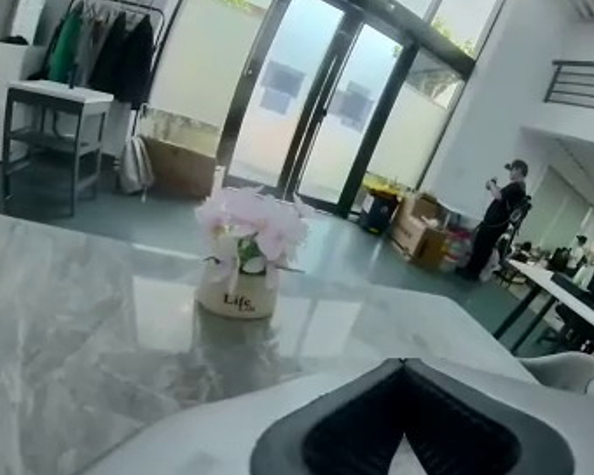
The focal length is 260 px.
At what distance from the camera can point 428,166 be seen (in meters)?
3.288

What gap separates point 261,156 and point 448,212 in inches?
92.02

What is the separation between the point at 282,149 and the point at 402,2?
2307mm

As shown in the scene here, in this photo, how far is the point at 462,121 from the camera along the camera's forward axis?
9.143 ft

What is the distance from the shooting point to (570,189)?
3.638 m

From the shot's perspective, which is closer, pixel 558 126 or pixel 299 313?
pixel 299 313

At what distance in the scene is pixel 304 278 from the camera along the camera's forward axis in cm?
57.6

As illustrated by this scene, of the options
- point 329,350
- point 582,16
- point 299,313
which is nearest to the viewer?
point 329,350

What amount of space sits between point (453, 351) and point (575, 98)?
4388 mm

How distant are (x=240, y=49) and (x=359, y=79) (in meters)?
1.335

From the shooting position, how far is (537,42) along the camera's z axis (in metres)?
2.235

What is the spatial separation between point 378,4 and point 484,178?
2806 mm

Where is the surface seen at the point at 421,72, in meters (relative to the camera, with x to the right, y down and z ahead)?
(1.449, -2.165, 2.772)

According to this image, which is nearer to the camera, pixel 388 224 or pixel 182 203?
pixel 182 203

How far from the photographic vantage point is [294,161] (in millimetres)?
3069

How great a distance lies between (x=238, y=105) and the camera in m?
2.760

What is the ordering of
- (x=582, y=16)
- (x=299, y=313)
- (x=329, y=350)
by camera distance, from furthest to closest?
(x=582, y=16) → (x=299, y=313) → (x=329, y=350)

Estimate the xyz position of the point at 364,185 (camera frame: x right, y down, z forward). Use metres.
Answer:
(0.842, -0.674, 3.311)

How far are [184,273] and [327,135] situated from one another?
9.328 ft

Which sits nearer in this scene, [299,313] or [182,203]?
[299,313]

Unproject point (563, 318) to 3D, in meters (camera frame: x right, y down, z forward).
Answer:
(2.186, 0.756, 1.429)

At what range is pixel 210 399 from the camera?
0.290m

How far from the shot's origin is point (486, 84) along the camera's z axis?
2575mm
